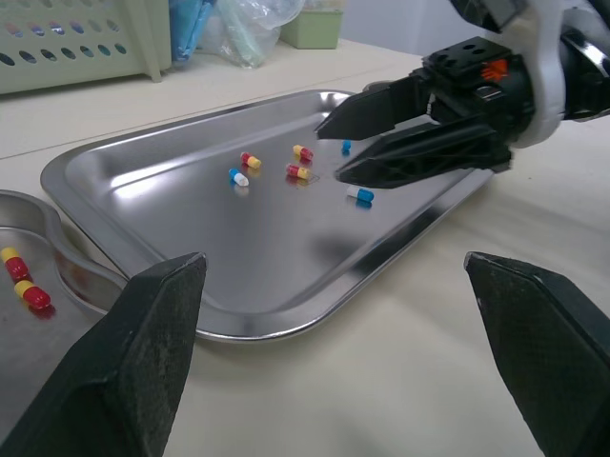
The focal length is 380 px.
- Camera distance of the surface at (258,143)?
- 33.8cm.
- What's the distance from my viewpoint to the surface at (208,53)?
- 60.0cm.
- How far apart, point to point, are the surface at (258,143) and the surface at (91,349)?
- 29.5cm.
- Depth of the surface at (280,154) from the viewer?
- 31.8cm.
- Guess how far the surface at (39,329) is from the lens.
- 15.6cm.
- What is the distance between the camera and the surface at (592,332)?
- 6.1cm.
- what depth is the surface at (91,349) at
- 5.8cm.
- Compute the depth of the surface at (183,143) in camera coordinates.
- 29.7cm.
